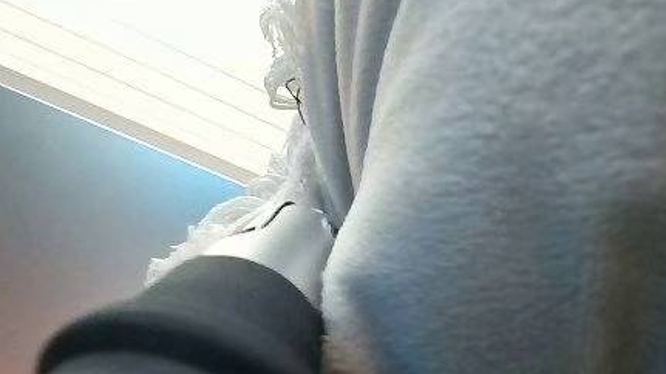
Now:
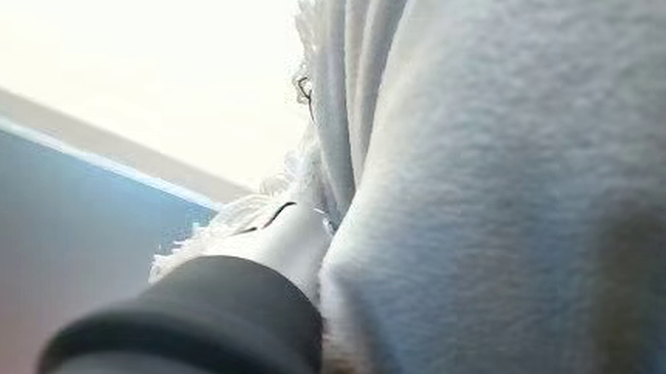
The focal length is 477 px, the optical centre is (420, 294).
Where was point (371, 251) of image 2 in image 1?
moved
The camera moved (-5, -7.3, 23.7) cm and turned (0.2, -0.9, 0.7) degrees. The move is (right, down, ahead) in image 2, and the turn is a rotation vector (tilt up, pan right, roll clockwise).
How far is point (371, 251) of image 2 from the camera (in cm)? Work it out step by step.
In image 1: it moved, so can't triangulate
Estimated depth ≈ 7.0 cm
